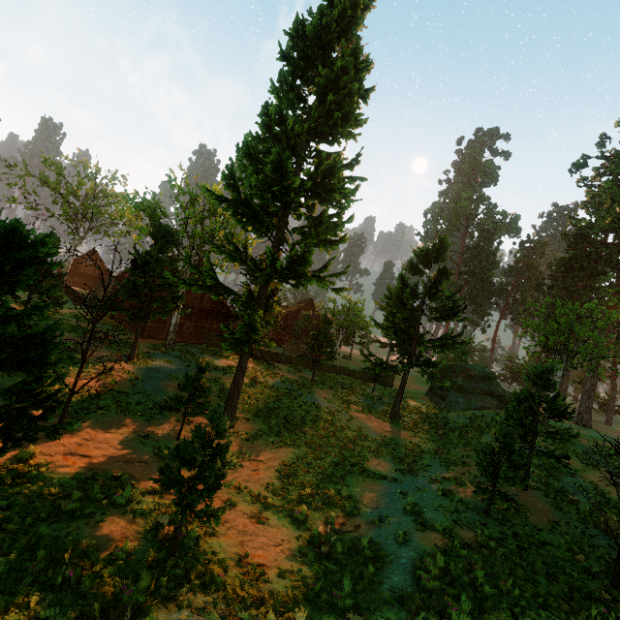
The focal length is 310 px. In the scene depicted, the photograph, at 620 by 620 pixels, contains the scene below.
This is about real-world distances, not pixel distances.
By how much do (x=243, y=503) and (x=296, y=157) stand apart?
49.6 feet

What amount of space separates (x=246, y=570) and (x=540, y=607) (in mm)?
7606

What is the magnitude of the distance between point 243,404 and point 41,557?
13191 mm

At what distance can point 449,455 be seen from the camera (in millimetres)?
18688

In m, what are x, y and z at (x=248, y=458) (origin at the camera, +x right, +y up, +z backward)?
(-2.78, -6.72, -14.00)

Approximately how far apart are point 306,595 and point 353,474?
829 centimetres

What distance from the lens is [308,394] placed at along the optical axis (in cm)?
2402

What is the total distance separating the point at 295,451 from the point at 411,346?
1218cm

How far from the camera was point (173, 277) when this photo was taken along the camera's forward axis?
14.8 m

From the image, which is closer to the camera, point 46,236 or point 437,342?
point 46,236

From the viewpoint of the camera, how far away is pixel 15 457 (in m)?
9.01

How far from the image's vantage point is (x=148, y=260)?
17797 millimetres

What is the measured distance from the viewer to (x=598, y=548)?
433 inches

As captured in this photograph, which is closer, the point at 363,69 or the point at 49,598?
the point at 49,598

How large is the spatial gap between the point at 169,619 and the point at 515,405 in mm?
15944

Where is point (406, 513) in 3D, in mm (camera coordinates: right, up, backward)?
(3612, -7642, -11617)

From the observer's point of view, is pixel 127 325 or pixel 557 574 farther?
pixel 127 325

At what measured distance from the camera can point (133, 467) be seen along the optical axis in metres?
10.6

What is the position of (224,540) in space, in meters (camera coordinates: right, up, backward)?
(-2.42, -6.49, -8.74)

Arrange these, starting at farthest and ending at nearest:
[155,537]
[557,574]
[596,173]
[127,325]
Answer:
[596,173] > [127,325] > [557,574] > [155,537]

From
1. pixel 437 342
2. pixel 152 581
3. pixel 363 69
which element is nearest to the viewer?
pixel 152 581

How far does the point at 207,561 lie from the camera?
302 inches

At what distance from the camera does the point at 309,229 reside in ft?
57.0
